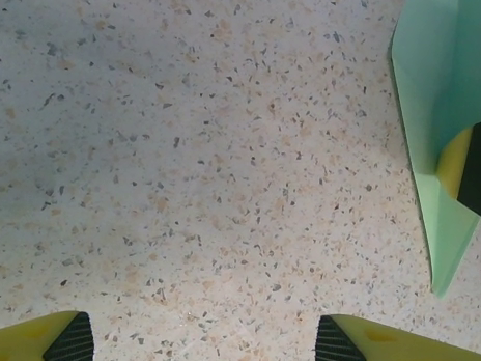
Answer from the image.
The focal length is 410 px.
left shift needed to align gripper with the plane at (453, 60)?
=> No.
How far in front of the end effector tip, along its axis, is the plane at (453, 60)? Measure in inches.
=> Looks like 6.8 in.
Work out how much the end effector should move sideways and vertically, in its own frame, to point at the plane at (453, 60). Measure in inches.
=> You'd move 5.6 in right and 1.2 in up.
